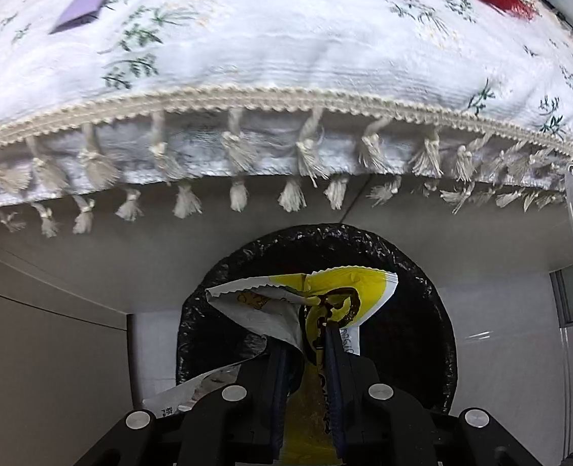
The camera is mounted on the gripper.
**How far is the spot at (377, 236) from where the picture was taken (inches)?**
The estimated depth of the spot at (377, 236) from the camera is 12.3 inches.

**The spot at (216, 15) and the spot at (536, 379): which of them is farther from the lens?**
Of the pair the spot at (216, 15) and the spot at (536, 379), the one farther out is the spot at (536, 379).

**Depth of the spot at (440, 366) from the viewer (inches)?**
Seen from the camera, the spot at (440, 366) lies at a depth of 11.2 inches.

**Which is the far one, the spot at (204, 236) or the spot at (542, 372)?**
In this photo, of the spot at (204, 236) and the spot at (542, 372), the more distant one is the spot at (542, 372).

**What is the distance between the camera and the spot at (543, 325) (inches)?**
In camera coordinates, the spot at (543, 325) has a depth of 38.7 inches.

